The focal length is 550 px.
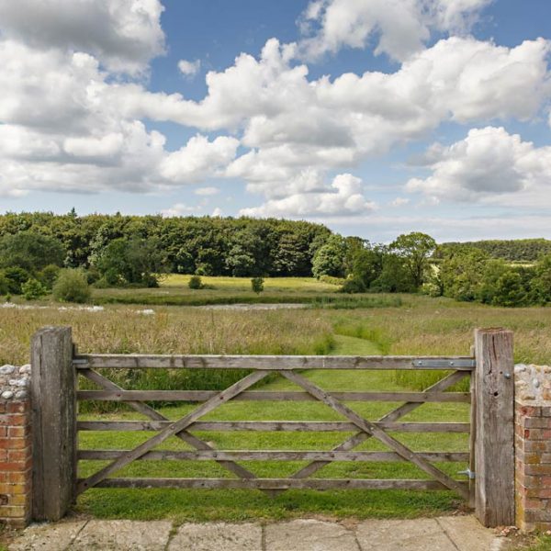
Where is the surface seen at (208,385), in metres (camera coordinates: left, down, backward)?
(1.36, 2.24, -11.13)

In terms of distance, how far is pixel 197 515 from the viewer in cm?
518

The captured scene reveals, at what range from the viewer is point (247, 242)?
73.4 metres

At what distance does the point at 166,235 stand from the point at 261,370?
7049cm

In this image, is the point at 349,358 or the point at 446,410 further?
the point at 446,410

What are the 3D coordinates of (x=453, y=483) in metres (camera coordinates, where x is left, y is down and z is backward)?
(-1.74, 2.04, -5.36)

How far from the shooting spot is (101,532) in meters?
4.89

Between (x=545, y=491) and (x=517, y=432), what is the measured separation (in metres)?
0.54

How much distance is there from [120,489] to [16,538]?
4.14ft

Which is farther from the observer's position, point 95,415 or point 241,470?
point 95,415

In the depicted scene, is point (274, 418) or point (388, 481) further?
point (274, 418)

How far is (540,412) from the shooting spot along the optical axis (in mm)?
4848

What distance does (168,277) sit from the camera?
66.1m

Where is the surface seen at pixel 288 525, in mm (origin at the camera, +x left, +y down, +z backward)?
(-122, 2299, -5020)

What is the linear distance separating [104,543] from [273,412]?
16.4 ft

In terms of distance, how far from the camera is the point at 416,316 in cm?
2730

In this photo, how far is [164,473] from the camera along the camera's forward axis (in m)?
6.49

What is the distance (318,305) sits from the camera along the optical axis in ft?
130

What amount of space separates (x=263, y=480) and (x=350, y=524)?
925mm

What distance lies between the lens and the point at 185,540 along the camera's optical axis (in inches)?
186

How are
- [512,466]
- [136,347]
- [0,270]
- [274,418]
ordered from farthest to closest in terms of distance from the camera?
[0,270], [136,347], [274,418], [512,466]

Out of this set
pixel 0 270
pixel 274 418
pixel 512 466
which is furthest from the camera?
pixel 0 270

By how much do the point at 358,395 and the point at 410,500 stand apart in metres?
1.29
